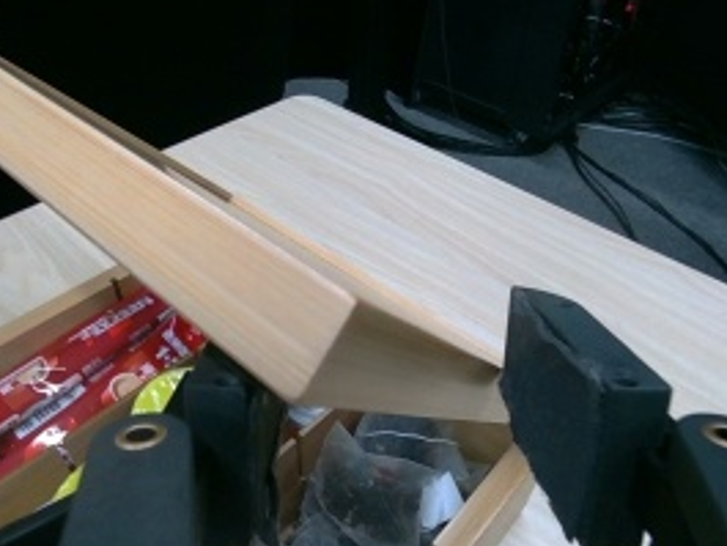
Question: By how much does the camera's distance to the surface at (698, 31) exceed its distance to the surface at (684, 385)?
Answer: approx. 1.33 m

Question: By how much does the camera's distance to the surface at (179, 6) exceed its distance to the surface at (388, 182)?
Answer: approx. 0.74 m

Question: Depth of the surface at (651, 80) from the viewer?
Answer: approx. 1.93 m

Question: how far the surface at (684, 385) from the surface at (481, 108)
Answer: approx. 1.55 m

